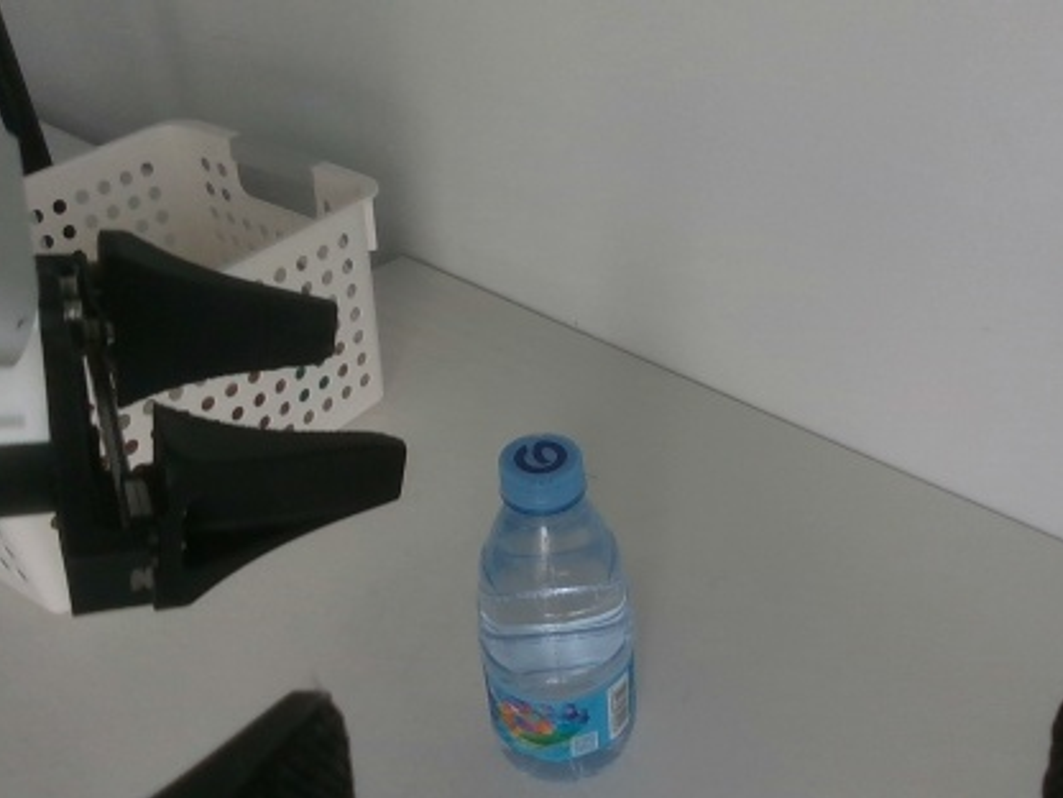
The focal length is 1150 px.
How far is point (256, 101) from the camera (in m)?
0.91
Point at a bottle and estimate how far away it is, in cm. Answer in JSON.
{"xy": [553, 586], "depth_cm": 44.0}
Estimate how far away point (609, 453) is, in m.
0.70
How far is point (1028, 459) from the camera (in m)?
0.63
